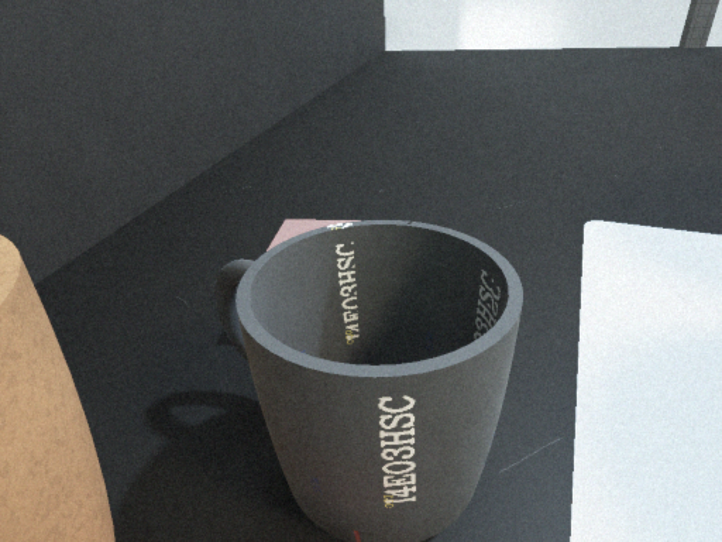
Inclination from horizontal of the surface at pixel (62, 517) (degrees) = 86
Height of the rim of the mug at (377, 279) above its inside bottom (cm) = 9.0
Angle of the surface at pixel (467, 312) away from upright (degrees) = 3
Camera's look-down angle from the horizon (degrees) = 31
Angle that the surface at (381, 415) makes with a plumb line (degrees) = 1
